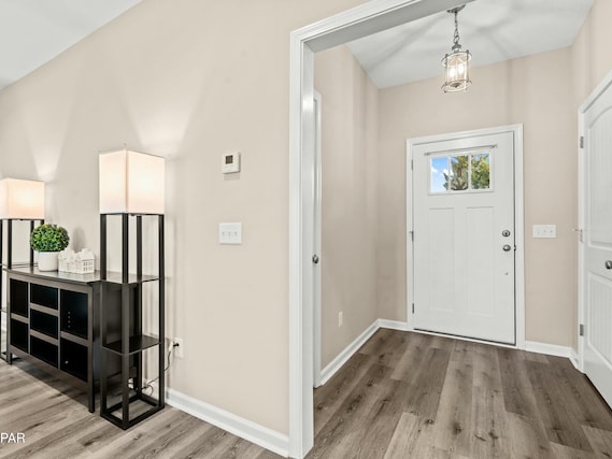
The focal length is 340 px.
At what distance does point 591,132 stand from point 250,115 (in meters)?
2.50

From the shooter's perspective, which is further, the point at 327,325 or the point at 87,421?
the point at 327,325

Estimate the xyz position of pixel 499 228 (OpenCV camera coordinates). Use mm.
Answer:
(1851, -11, 3375)

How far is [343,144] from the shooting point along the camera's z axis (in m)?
3.01

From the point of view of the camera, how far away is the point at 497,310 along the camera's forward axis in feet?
11.1

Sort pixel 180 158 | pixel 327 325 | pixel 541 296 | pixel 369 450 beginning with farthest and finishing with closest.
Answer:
pixel 541 296 > pixel 327 325 > pixel 180 158 > pixel 369 450

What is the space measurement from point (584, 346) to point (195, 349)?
2881 mm

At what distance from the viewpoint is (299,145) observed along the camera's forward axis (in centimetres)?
168

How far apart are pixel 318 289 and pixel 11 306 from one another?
2540 millimetres

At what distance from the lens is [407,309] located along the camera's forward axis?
381cm

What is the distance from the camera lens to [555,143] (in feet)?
10.3

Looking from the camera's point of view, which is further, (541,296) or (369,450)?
(541,296)

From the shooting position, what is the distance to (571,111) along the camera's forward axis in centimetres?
305

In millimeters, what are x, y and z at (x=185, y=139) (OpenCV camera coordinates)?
(-754, -564, 2110)

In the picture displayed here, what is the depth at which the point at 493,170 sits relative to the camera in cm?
340

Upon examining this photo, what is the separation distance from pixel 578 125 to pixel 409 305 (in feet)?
7.22

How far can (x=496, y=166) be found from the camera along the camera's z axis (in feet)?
11.1

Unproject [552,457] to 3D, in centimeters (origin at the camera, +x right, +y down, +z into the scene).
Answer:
(121, 113, 175)

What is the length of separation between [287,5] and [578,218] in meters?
2.80

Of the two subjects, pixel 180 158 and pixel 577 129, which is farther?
pixel 577 129

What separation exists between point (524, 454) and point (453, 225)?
221 cm

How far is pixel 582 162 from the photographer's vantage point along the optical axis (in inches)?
109

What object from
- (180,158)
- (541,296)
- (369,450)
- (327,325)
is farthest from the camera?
(541,296)
